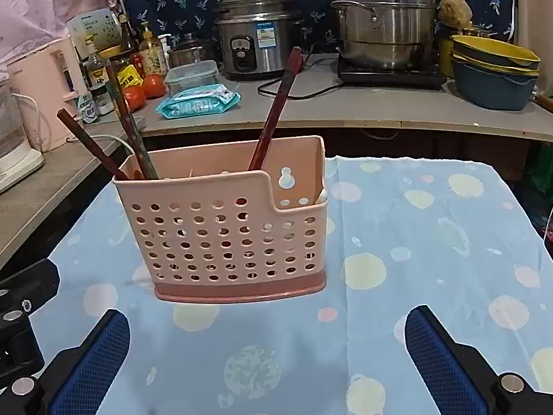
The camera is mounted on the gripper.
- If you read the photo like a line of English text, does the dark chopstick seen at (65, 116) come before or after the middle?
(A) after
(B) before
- B
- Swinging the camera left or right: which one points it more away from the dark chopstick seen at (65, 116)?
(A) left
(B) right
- B
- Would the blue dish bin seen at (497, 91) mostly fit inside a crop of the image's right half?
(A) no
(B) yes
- B
